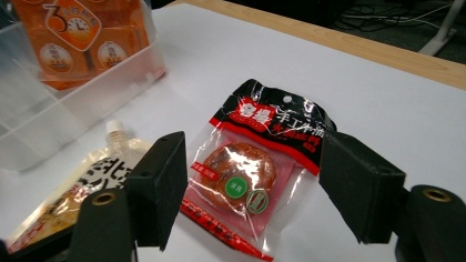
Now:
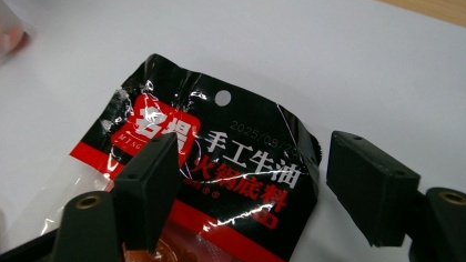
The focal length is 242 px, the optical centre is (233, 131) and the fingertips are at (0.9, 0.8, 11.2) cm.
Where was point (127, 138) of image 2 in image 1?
[236, 116]
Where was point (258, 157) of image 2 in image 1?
[305, 125]
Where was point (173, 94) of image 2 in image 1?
[261, 98]
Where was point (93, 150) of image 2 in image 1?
[218, 121]
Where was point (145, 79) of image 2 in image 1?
[246, 90]
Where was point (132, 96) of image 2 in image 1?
[239, 98]
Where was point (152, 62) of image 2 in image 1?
[249, 83]
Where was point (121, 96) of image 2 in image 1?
[232, 98]
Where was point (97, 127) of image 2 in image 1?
[220, 111]
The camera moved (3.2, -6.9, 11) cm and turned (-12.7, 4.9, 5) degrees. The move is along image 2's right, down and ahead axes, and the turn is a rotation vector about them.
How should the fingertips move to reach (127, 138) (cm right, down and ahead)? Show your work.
Same point in image 1: (236, 116)
Lens distortion: small
With the camera's turn undone = (236, 116) rotated by (12.7, -4.9, -5) degrees = (211, 61)
Parallax in x = 211 - 127 = 84 px
Pixels from centre = 211 - 233 = -22 px
Depth = (focal length · move right - pixels from centre · move ahead) / parallax = (242 · 3.2 - (-22) · 11) / 84 = (774.4 - (-242)) / 84 = 1016.4 / 84 = 12.1 cm
Right of the camera = (x - centre x) · depth / focal length = (127 - 233) · 12.1 / 242 = -5.3 cm
Down from the camera = (y - centre y) · depth / focal length = (138 - 131) · 12.1 / 242 = 0.4 cm
Offset = (right, down, depth) - fingertips = (-5.3, 0.4, 12.1) - (0.9, 0.8, 11.2) = (-6.2, -0.4, 0.9) cm
Would the fingertips close on that exact spot? no
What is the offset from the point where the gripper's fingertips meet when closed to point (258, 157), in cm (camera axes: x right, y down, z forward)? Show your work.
Same point in image 1: (305, 125)
Lens distortion: small
With the camera's turn undone = (305, 125) rotated by (12.7, -4.9, -5) degrees = (282, 65)
Parallax in y = 65 - 157 = -92 px
Pixels from centre = 65 - 131 = -66 px
Depth = (focal length · move down - pixels from centre · move ahead) / parallax = (242 · (-6.9) - (-66) · 11) / (-92) = (-1669.8 - (-726)) / (-92) = -943.8 / (-92) = 10.3 cm
Right of the camera = (x - centre x) · depth / focal length = (258 - 233) · 10.3 / 242 = 1.1 cm
Down from the camera = (y - centre y) · depth / focal length = (157 - 131) · 10.3 / 242 = 1.1 cm
Offset = (right, down, depth) - fingertips = (1.1, 1.1, 10.3) - (0.9, 0.8, 11.2) = (0.2, 0.3, -0.9) cm
Would the fingertips close on that exact spot? yes
